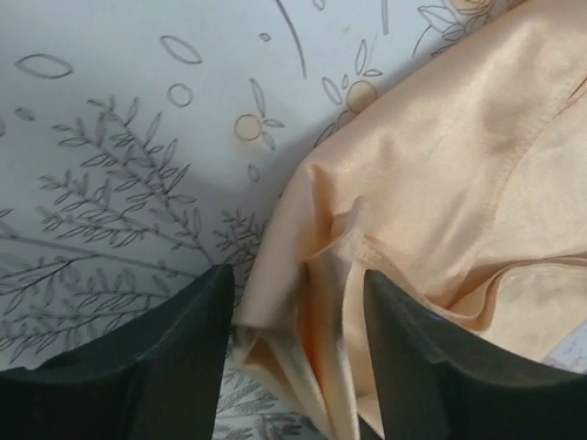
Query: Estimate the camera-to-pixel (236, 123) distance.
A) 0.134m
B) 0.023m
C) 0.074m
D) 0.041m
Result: A)
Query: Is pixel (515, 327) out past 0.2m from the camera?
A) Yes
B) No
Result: A)
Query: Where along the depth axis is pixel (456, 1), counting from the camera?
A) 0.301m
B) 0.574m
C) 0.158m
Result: C)
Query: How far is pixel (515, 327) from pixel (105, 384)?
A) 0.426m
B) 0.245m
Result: B)
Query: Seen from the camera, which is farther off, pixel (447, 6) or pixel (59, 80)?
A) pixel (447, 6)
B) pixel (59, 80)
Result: A)
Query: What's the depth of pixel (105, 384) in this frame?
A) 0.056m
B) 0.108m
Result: A)
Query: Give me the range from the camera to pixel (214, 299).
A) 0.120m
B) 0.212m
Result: A)
